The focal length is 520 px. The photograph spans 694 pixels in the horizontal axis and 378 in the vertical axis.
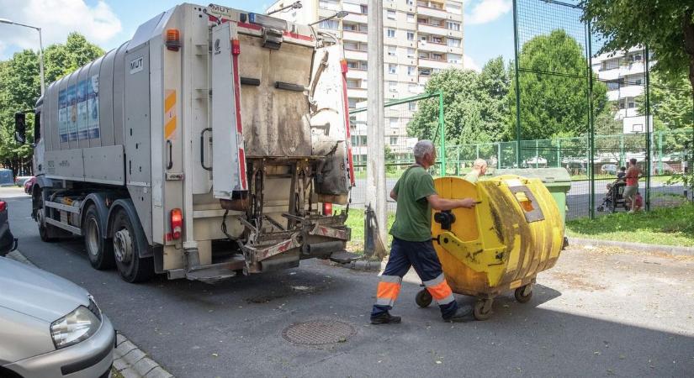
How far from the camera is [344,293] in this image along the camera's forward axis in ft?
21.0

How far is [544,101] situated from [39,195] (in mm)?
24149

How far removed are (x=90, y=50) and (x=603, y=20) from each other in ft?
134

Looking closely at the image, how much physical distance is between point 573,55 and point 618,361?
1078cm

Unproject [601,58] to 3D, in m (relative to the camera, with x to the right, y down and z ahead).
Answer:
(6.71, -3.45, 13.78)

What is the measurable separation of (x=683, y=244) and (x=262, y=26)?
24.7 ft

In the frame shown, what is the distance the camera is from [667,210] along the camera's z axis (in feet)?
43.0

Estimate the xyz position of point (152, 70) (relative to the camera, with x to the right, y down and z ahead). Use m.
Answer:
(-2.21, -1.35, 5.95)

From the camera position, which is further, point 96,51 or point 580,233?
point 96,51

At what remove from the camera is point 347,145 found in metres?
6.82

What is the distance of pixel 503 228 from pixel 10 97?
1893 inches

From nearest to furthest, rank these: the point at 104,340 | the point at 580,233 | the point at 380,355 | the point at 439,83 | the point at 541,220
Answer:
the point at 104,340 → the point at 380,355 → the point at 541,220 → the point at 580,233 → the point at 439,83

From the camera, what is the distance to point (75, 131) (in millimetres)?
8766

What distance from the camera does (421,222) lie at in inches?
195

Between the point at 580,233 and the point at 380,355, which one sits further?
the point at 580,233

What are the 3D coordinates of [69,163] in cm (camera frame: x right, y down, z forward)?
(-482, -45, 908)

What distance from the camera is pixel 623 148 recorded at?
14.0 m

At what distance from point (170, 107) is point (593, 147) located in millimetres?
10091

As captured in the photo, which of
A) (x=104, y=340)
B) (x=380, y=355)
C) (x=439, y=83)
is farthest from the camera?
(x=439, y=83)

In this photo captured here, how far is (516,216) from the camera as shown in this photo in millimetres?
5035

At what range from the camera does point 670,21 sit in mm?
8914

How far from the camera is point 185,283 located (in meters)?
7.10

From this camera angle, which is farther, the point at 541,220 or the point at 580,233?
the point at 580,233
